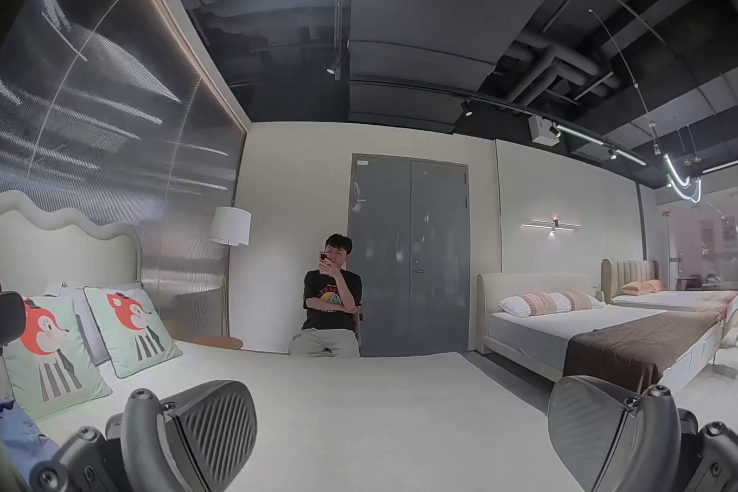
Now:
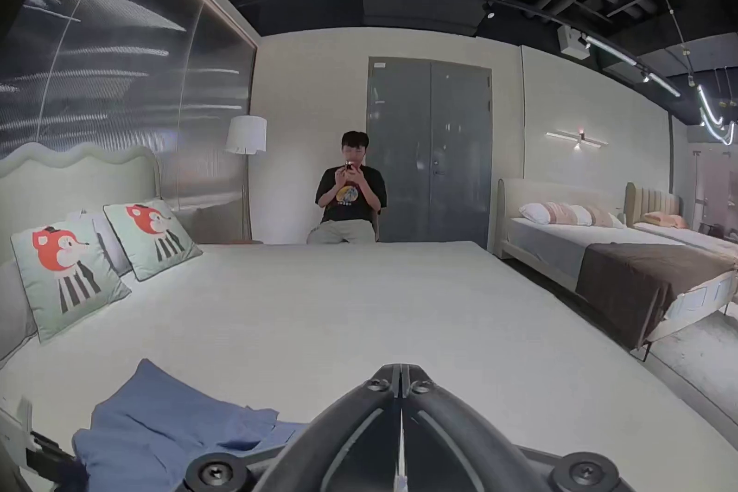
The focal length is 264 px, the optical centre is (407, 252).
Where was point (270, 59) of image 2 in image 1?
[258, 144]
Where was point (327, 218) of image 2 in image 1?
[309, 325]
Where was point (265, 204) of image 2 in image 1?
[245, 294]
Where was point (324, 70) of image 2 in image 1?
[309, 164]
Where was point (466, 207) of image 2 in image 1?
[445, 303]
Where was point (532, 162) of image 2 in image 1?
[509, 254]
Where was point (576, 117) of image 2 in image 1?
[549, 202]
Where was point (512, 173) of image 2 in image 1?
[491, 268]
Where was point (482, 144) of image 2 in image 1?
[460, 240]
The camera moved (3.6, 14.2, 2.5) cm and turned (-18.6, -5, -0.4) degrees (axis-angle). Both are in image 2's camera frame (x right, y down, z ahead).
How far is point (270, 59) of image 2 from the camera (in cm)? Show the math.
Same point in image 1: (258, 144)
Lens distortion: too large to triangulate
Depth by eye ≈ 230.8 cm
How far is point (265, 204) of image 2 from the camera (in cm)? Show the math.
Same point in image 1: (245, 294)
Lens distortion: too large to triangulate
Depth by eye ≈ 267.4 cm
